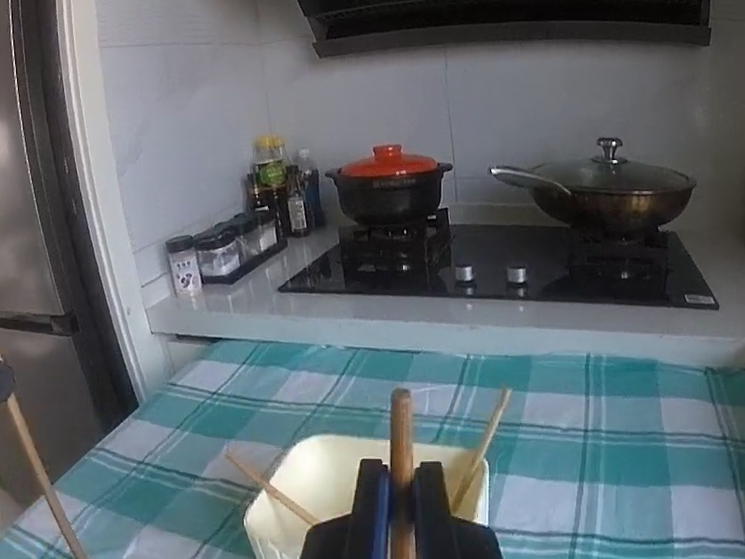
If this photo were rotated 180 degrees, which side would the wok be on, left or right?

left

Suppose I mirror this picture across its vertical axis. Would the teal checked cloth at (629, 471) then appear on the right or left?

left

